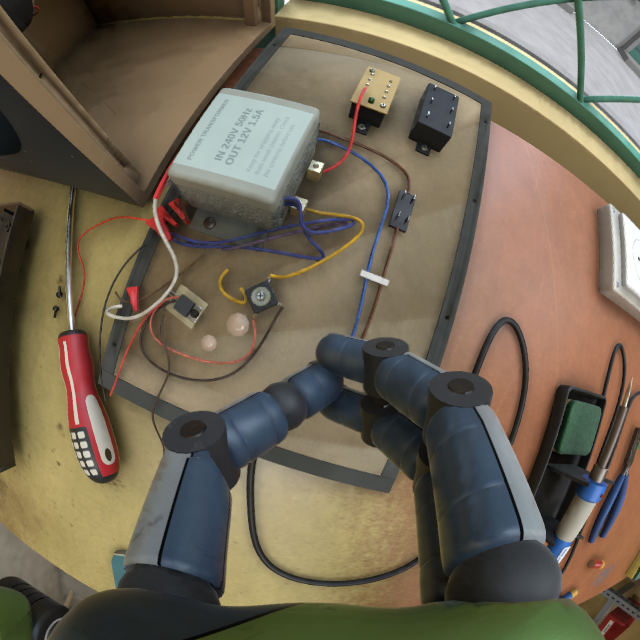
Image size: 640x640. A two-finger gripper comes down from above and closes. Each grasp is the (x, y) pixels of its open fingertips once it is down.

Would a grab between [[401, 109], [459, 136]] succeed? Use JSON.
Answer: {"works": true}

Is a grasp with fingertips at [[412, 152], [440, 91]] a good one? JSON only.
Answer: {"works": true}

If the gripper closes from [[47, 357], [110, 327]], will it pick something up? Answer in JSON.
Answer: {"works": false, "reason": "off_balance"}

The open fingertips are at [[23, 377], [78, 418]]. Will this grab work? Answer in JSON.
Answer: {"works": false, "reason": "finger_hits_object"}

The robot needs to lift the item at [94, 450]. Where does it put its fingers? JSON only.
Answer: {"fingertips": [[64, 409], [127, 390]]}

